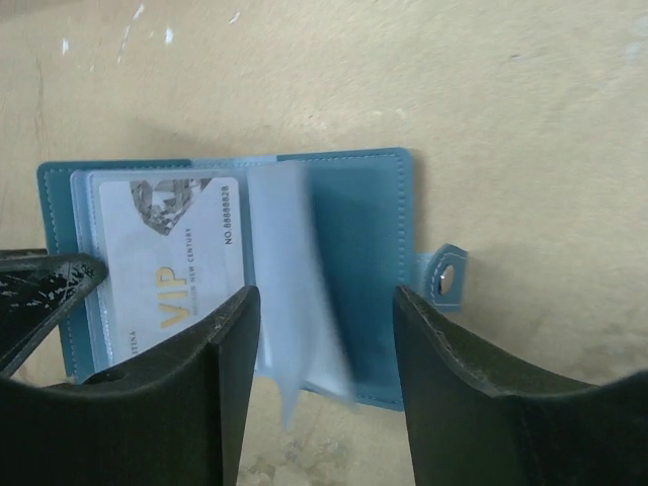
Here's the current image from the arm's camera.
Q1. Always grabbing the rightmost remaining item in view, which of the thin card near (171,218) or the wallet near (294,223) gets picked second?
[A] the thin card
[B] the wallet
A1. [A]

Q2. If the robot kept only the left half of the image, would the thin card near (171,218) still be visible?
[A] yes
[B] no
A2. [A]

